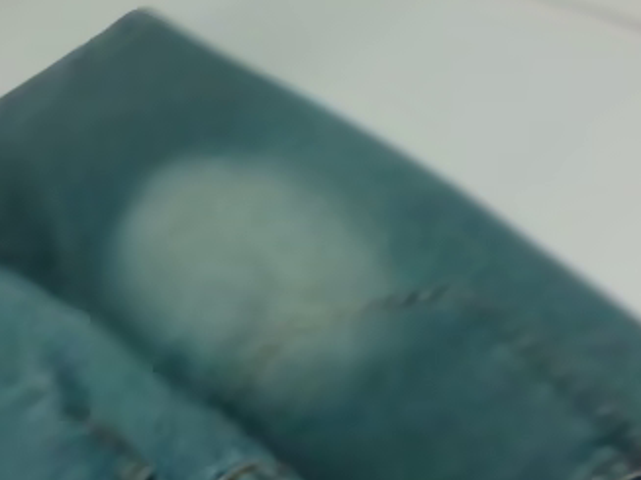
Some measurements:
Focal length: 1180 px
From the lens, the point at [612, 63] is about 0.52 m away.
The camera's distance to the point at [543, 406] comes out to 0.38 m.
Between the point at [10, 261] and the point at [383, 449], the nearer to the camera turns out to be the point at [383, 449].
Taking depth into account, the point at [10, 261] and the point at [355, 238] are 0.15 m apart.
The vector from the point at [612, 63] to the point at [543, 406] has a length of 0.19 m.
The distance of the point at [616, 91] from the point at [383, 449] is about 0.20 m.
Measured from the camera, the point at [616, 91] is 0.51 m away.
